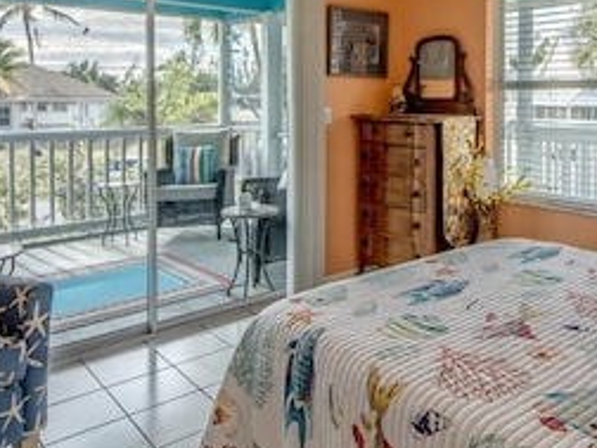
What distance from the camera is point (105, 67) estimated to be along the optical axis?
3733 millimetres

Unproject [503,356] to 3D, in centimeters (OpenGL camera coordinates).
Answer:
(55, -34, -159)

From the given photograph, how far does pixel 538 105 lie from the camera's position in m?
3.56

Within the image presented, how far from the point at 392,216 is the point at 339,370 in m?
2.57

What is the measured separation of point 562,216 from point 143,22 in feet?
8.94

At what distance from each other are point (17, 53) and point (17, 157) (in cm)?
82

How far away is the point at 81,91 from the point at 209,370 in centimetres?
185

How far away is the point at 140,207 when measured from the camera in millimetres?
4328

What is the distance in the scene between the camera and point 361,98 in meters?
4.27

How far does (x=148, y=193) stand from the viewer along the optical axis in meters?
3.65

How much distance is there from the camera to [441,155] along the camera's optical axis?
3.67 meters

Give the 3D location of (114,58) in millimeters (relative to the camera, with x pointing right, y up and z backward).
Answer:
(-1064, 1014, -3692)

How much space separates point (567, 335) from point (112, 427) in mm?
1957

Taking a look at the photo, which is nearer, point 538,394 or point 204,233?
point 538,394

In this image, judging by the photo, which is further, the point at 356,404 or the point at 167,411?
the point at 167,411

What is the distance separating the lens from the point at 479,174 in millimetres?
3639

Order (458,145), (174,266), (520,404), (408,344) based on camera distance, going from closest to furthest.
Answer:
(520,404) → (408,344) → (458,145) → (174,266)

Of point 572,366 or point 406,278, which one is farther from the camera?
point 406,278

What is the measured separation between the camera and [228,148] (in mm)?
4267

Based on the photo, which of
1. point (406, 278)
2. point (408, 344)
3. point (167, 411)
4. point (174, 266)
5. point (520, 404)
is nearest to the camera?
point (520, 404)

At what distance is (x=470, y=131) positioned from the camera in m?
3.75

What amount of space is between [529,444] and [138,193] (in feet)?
11.9

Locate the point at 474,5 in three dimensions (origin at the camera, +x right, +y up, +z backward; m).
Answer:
(1.20, 1.47, -3.76)
